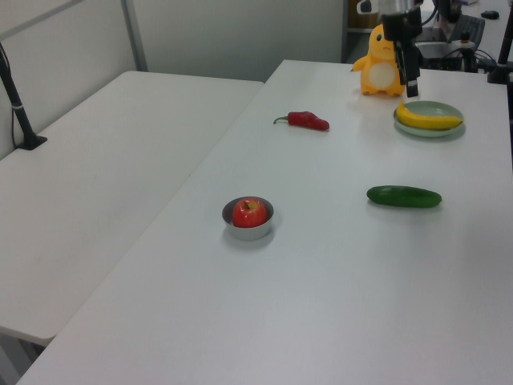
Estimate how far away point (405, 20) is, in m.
0.958
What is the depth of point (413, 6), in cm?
94.0
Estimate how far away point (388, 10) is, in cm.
95.2
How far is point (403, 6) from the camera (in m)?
0.938
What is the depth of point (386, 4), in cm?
94.8
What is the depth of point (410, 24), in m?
0.959
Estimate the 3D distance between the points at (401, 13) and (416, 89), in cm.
15.2
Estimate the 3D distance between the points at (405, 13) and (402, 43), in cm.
5.7
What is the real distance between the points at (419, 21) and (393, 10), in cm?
6.4
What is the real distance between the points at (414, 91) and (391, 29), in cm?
13.3
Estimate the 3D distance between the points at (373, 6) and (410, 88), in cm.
18.2
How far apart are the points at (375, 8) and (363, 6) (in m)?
0.036
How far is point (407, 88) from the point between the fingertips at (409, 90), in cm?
5.4
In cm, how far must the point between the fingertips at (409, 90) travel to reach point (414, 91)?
5.6
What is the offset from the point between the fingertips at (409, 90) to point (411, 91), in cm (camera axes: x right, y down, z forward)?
-1.2, 1.3, -5.6
